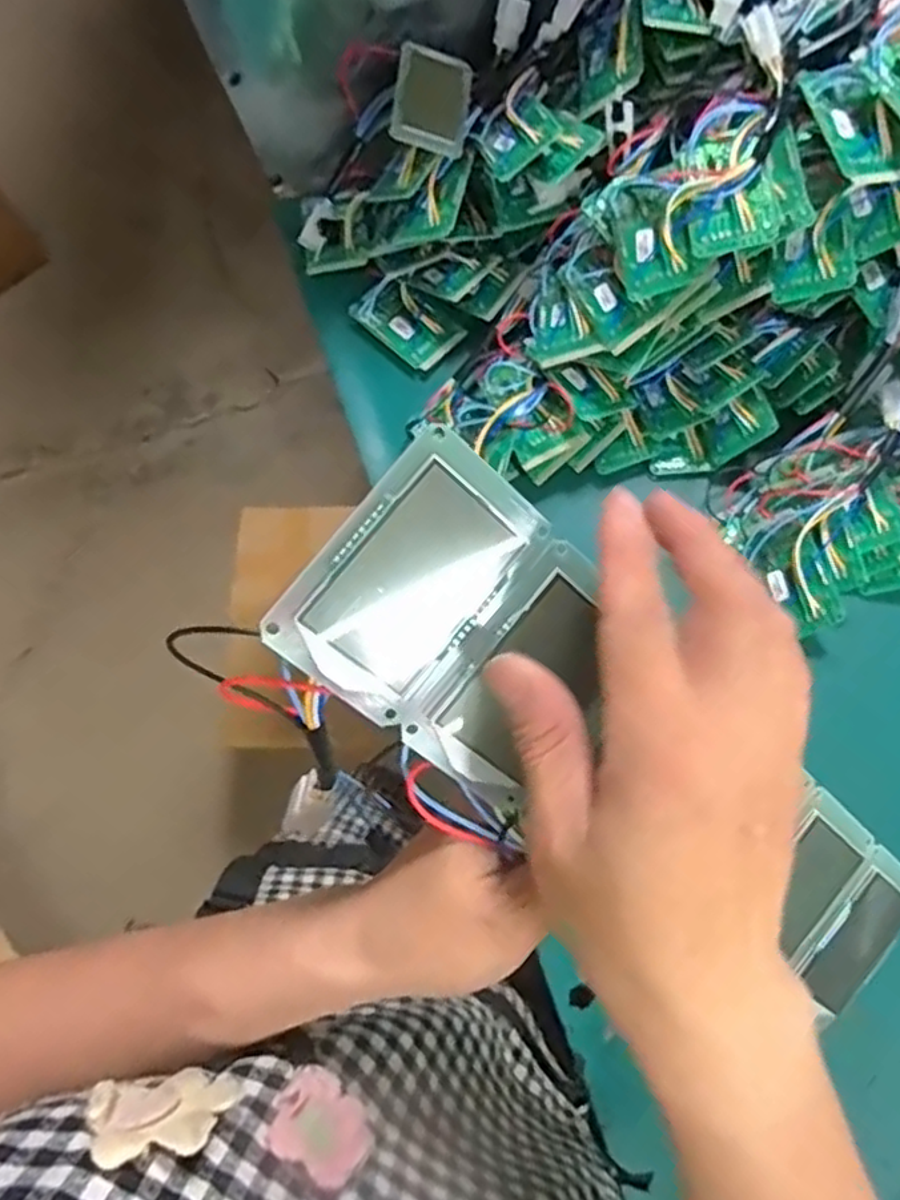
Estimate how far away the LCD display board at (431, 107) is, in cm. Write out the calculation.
Opposite edges: (440, 51), (425, 150)
True size ≈ 6.9 cm
Apparent size = √((440 − 425)² + (150 − 51)²) = 100 px
Focal length ≈ 800 px
Distance = focal length × true size ÷ apparent size = 800 × 6.9 ÷ 100 = 55.2 cm
